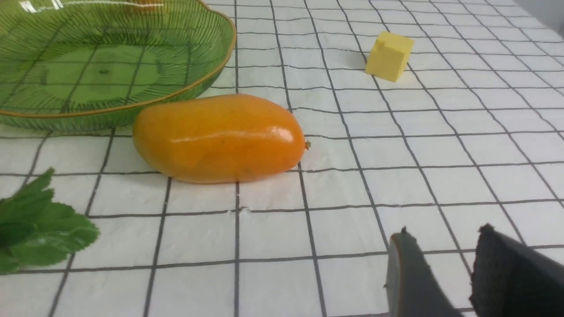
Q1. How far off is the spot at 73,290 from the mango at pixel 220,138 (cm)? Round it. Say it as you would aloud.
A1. twelve centimetres

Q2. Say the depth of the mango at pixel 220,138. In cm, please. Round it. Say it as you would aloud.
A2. twenty-six centimetres

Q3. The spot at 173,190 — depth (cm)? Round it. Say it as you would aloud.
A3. twenty-eight centimetres

